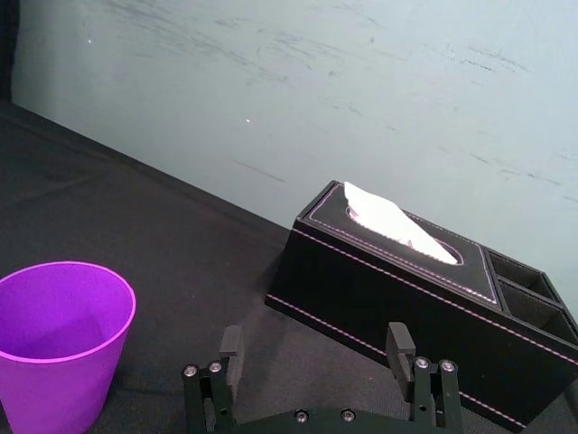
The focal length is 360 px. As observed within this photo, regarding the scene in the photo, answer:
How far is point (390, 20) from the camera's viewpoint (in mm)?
567

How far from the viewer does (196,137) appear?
76.0 cm

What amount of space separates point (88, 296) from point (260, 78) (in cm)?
56.8

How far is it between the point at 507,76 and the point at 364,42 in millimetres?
229

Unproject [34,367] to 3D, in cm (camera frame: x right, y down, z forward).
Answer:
(-10.3, 5.8, 14.1)

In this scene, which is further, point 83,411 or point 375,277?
point 375,277

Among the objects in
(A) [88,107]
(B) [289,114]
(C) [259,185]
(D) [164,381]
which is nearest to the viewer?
(D) [164,381]

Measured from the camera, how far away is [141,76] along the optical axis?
0.752 metres

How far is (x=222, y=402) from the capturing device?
0.139 meters

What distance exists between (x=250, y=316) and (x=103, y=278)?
146mm

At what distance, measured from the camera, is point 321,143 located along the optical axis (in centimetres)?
67.5

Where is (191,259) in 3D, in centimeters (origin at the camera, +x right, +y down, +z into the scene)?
(-10.0, 3.7, 35.4)

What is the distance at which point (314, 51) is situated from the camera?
2.036 ft

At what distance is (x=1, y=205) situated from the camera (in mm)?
334

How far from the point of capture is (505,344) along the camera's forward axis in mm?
263

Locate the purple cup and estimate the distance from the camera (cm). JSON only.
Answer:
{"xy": [60, 340], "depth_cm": 20.5}

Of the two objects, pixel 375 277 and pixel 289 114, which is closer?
pixel 375 277

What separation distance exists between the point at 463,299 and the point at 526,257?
1.561 ft
